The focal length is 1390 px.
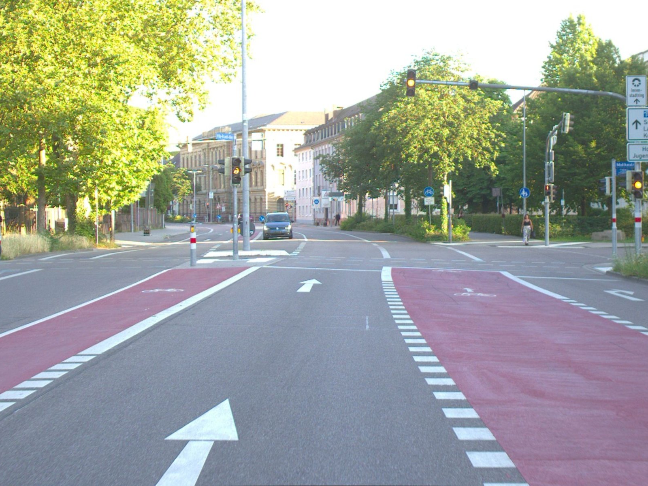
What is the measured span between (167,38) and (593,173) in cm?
2452

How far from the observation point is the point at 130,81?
227 ft

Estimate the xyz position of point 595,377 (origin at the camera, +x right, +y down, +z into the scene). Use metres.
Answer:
(2.52, 1.24, 12.88)

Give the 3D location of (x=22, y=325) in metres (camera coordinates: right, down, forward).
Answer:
(-3.88, 1.05, 17.90)

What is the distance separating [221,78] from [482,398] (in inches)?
2442

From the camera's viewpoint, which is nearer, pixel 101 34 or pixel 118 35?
pixel 101 34

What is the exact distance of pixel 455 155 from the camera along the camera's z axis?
76217 mm

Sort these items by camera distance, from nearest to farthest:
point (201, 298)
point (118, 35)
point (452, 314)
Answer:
point (452, 314), point (201, 298), point (118, 35)

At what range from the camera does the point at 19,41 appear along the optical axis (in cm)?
5828

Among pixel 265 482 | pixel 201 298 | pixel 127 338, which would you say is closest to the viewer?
pixel 265 482

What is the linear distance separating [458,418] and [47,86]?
49011 millimetres

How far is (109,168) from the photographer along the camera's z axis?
72.0m

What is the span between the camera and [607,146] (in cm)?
7577

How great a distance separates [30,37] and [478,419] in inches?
1945

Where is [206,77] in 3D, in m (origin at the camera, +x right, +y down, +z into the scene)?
(-6.08, -8.54, 71.94)

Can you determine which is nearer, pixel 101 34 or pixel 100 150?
pixel 101 34

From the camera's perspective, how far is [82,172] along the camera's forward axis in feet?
204

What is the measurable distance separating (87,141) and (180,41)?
7123mm

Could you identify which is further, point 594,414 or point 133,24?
point 133,24

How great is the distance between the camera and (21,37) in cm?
5719

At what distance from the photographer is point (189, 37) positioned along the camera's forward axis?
75.9 m

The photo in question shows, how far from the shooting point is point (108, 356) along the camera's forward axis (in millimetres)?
14074

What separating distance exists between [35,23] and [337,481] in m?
53.4
